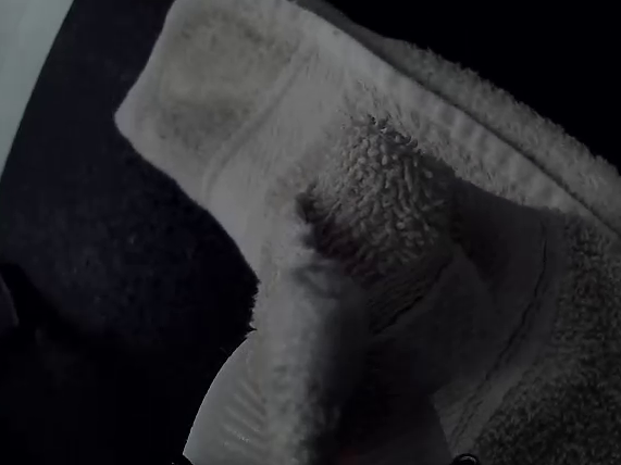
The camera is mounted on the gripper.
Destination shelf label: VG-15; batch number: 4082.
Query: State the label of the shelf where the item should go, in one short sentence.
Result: The item should go to the shelf labelled VG-15.
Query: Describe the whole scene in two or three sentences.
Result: A greyish, fluffy towel-like cloth with a smoother stitched border lies folded and bunched up in a dimly lit scene. A pale, ridged, rounded piece that looks like part of a gripper is at the bottom edge. The background is mostly very dark, with a lighter strip in the upper left corner.
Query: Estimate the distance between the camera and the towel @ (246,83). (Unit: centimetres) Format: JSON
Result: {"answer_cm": 21.7}
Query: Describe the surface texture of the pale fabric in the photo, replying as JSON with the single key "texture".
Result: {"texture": "fuzzy, looped pile"}
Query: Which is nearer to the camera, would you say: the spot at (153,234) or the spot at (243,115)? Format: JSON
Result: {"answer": "spot at (243,115)"}
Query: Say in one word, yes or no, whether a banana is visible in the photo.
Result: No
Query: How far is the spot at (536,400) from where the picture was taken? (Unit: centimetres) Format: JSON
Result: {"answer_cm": 13.2}
